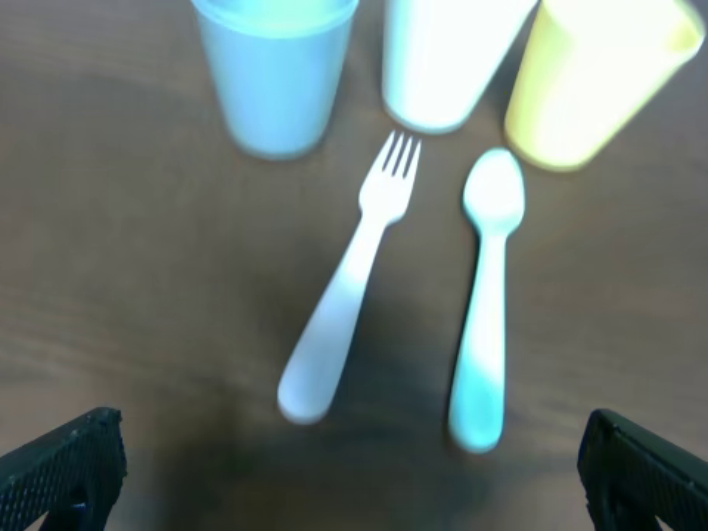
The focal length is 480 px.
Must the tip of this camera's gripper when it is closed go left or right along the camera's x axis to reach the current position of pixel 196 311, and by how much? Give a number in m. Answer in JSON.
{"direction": "left", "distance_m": 0.067}

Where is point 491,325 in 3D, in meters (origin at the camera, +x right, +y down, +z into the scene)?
(0.062, 0.027, 0.218)

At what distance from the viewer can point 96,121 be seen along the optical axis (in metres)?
0.26

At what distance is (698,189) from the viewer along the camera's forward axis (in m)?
0.29

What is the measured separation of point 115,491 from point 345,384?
116mm

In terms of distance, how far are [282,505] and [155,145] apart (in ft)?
0.64

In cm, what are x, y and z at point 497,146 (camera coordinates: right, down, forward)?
(8.7, -7.2, 29.3)

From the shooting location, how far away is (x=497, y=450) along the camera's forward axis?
19.3cm

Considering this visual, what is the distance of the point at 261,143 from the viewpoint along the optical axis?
25.3 cm

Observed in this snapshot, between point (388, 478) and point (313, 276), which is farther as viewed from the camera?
point (313, 276)

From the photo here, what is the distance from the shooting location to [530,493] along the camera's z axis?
7.33 inches

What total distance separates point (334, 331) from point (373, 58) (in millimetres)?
207

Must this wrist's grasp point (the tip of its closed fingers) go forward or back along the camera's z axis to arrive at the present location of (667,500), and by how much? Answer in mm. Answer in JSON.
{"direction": "back", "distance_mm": 27}

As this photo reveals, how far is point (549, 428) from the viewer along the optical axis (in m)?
0.20

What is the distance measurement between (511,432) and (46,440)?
0.565 ft

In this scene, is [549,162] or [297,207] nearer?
[297,207]

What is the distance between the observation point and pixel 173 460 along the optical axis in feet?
0.58

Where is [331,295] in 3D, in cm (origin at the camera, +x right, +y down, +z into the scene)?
(-1.1, 1.4, 21.9)

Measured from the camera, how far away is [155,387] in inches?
7.48

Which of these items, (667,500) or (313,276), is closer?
(667,500)

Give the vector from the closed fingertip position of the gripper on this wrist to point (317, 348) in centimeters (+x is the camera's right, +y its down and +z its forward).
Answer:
(-1.3, 0.1, 10.9)

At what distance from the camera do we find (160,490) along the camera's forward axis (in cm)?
17.1

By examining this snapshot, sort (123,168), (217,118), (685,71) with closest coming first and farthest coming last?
(123,168) → (217,118) → (685,71)

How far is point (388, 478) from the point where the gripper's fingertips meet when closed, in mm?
101

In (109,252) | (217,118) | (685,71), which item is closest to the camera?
(109,252)

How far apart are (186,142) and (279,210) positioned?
0.07m

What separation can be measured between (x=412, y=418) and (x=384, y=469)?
2.4cm
